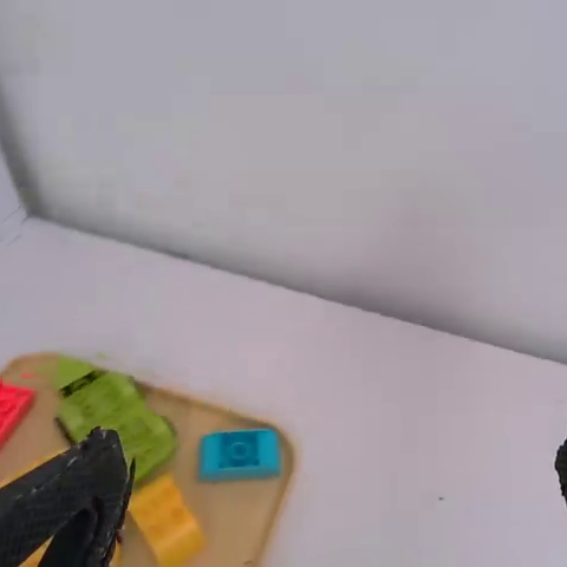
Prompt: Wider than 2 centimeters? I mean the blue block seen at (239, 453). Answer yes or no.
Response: Yes.

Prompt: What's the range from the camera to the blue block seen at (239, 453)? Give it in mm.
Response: ~355 millimeters.

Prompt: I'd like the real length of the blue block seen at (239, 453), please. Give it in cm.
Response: ~6.1 centimeters.

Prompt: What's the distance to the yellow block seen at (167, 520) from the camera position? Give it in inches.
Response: ~12.3 inches.

